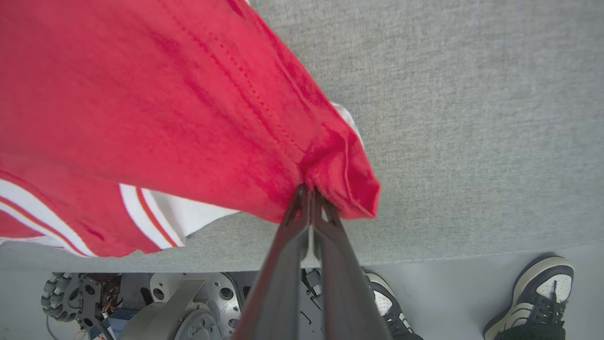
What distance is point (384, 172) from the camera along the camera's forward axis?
119mm

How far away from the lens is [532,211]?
0.122 m

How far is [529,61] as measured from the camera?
0.314 feet

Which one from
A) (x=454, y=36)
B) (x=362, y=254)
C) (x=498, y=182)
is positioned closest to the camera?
(x=454, y=36)

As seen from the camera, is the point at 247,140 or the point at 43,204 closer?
the point at 247,140

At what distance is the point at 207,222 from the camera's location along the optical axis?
13.4cm

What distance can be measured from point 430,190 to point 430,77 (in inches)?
2.23

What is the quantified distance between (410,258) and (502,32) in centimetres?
12.5

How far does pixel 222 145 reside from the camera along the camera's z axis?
10.8 centimetres

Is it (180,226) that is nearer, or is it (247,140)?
(247,140)

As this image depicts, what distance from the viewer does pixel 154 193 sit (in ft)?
0.400

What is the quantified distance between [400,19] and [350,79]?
0.031m

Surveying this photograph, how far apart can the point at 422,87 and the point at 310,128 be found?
0.176 feet

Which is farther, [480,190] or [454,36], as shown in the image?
[480,190]

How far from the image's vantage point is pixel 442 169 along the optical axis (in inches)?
4.58

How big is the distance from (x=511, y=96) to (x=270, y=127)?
4.34 inches

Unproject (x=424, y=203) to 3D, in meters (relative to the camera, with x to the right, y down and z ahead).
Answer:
(0.067, 0.018, 0.125)

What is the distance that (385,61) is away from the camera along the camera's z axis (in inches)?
3.95

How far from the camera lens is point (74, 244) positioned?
14.4 centimetres

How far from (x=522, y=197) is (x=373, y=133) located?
3.53 inches

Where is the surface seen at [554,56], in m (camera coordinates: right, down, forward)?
(0.111, -0.049, 0.094)

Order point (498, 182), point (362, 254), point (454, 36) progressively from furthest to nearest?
point (362, 254)
point (498, 182)
point (454, 36)

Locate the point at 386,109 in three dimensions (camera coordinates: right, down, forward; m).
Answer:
(0.040, -0.028, 0.107)
